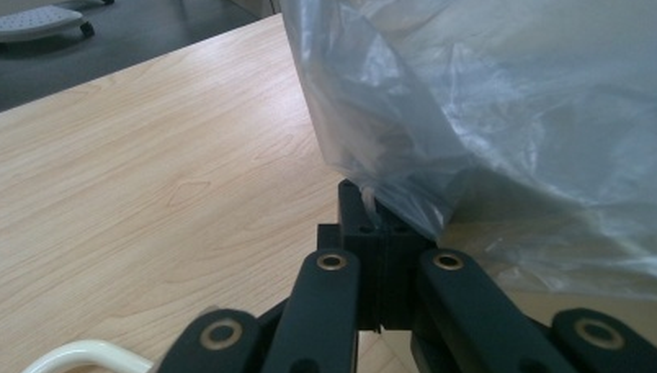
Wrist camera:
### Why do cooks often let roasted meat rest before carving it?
Resting helps the meat hold on to its juices when it is cut.

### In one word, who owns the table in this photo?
Unknown

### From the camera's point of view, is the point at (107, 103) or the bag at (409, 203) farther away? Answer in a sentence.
Ranking the bag at (409, 203) and the point at (107, 103) by depth, the farther comes out as the point at (107, 103).

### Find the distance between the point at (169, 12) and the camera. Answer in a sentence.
Along the camera's viewing axis, the point at (169, 12) is 67.2in out.

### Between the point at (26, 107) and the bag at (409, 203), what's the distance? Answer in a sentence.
The distance from the point at (26, 107) to the bag at (409, 203) is 14.1in.

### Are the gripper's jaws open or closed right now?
Closed, or nearly so.

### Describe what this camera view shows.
A black gripper reaches over a light wood-grain table, with its tips at the edge of a crumpled, translucent plastic bag. A curved, cream-colored piece pokes in at the bottom left. Past the table's edge is a dark floor, with part of a pale base on casters at the top left.

